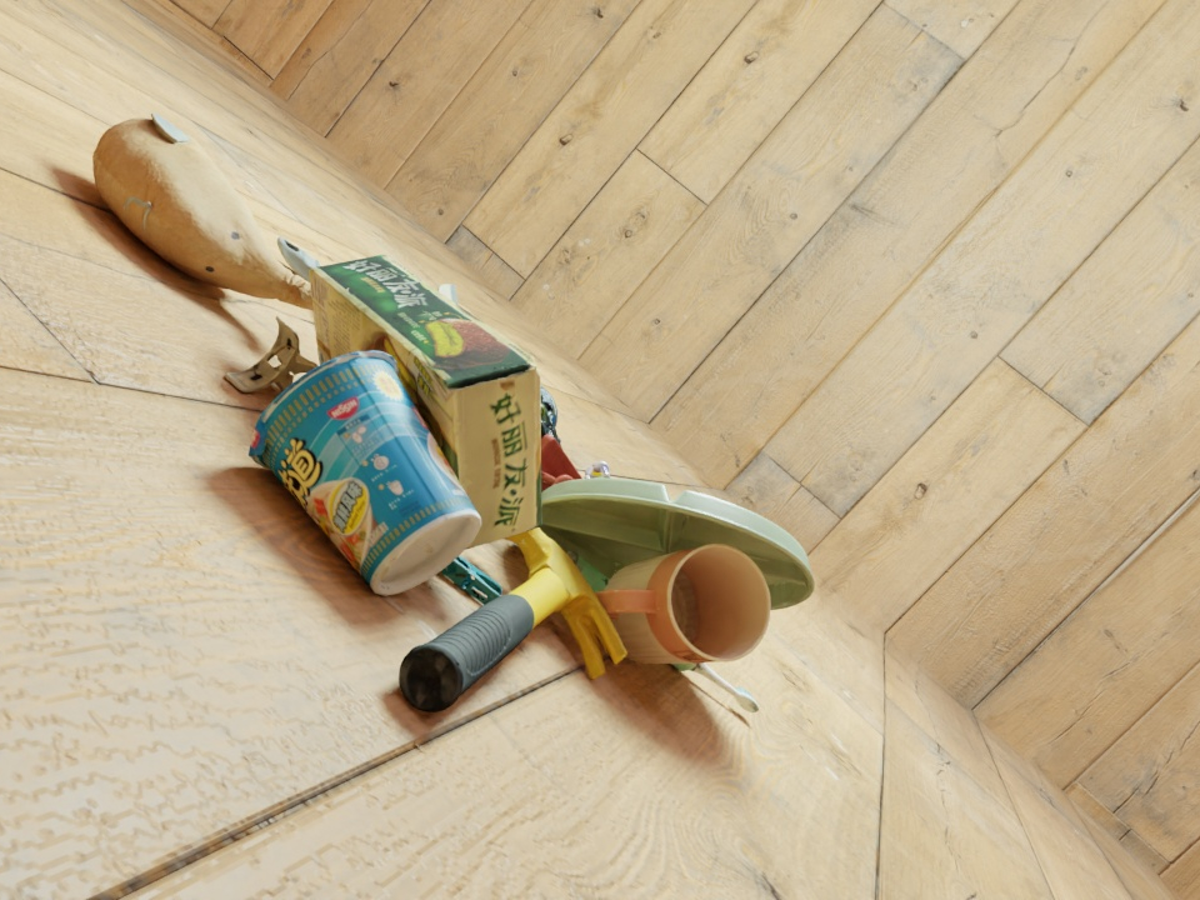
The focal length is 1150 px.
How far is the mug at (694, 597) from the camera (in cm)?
83.3
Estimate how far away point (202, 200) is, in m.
0.853
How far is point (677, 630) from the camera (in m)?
0.936
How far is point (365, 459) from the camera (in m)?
0.586
